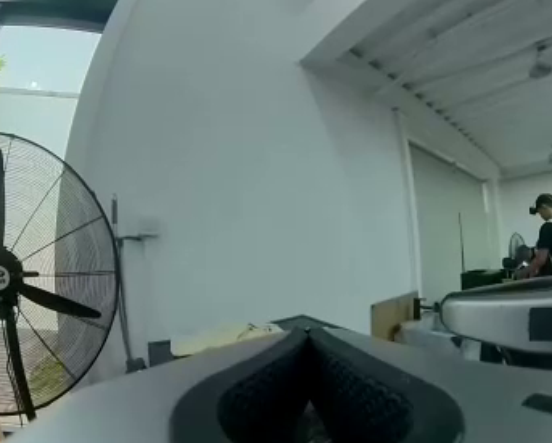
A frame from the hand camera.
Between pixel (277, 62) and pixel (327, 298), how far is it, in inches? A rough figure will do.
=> 57 in.
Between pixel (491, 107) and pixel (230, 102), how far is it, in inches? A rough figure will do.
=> 113 in.
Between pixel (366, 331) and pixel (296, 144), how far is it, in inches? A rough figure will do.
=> 50 in.
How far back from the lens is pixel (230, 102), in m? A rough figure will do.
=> 1.15 m.
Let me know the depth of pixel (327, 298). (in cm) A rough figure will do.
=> 133 cm.
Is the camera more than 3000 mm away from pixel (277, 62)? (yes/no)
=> No.
